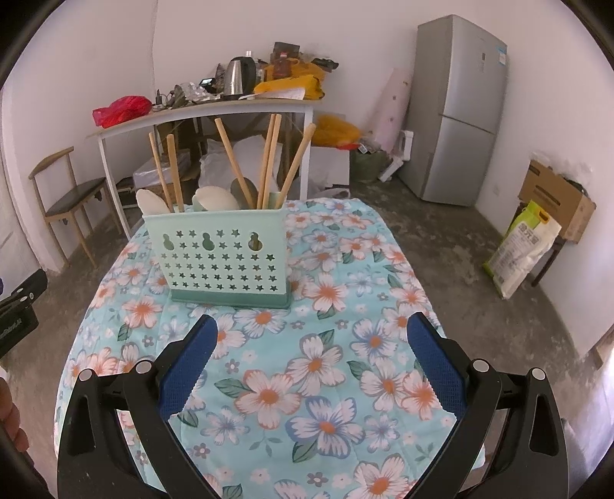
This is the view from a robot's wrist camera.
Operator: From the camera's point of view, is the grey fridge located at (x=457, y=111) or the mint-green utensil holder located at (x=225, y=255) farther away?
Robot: grey fridge
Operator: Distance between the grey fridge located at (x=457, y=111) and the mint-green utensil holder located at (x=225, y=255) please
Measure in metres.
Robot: 1.79
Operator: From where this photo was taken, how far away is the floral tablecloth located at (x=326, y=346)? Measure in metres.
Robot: 0.26
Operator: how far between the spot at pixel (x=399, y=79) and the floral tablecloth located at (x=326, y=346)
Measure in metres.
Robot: 2.18
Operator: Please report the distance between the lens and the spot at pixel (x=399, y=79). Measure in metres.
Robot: 1.54
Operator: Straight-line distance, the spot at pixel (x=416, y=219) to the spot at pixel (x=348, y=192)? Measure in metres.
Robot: 0.63
